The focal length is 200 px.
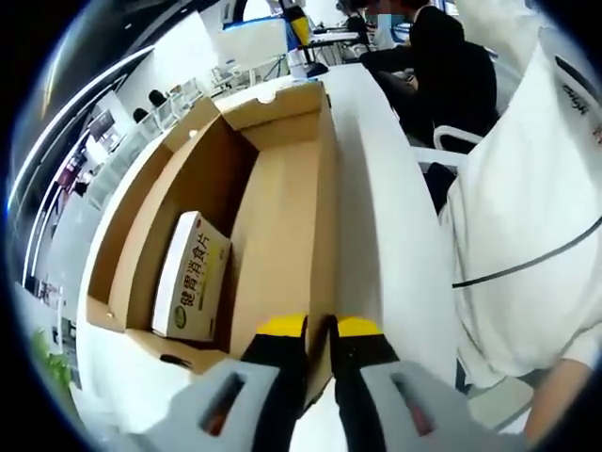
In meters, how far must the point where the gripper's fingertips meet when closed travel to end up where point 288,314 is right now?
0.051

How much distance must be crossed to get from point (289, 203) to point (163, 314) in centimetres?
17.5

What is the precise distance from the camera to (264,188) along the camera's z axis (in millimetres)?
247

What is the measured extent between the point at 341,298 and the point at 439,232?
4.54 inches

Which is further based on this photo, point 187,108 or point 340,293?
point 187,108

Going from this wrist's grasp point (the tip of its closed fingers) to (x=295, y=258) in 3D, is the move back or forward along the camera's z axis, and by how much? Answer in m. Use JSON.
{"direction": "forward", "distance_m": 0.065}

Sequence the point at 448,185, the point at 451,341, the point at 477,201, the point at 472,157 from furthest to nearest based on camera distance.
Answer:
the point at 448,185 → the point at 472,157 → the point at 477,201 → the point at 451,341

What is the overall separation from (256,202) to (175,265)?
0.420ft

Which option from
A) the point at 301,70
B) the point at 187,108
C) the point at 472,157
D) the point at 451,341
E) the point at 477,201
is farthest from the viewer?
the point at 187,108

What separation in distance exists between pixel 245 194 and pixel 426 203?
224mm

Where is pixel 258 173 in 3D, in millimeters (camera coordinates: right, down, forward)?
(-82, -79, 267)

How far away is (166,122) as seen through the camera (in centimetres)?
228.1

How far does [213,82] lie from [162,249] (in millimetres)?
4667

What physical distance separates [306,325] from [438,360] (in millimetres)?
125

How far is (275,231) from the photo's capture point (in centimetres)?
21.0

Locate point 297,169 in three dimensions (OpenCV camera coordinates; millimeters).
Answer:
(-23, -78, 250)

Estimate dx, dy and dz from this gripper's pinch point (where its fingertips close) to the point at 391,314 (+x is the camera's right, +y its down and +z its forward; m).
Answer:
(0.066, 0.020, 0.022)

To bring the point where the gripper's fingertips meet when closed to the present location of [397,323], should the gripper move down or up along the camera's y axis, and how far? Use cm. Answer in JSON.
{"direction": "down", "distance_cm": 2.7}

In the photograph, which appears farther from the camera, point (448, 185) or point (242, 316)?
point (448, 185)

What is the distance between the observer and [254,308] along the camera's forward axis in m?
0.172

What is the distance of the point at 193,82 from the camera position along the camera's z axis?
2700mm

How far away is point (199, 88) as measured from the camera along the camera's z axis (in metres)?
2.950

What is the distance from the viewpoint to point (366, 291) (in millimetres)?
162

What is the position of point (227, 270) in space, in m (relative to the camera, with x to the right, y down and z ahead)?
(-0.097, 0.046, 0.200)

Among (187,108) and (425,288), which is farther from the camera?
(187,108)

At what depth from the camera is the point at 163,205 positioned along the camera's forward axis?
150 mm

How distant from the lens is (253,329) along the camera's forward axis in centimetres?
16.2
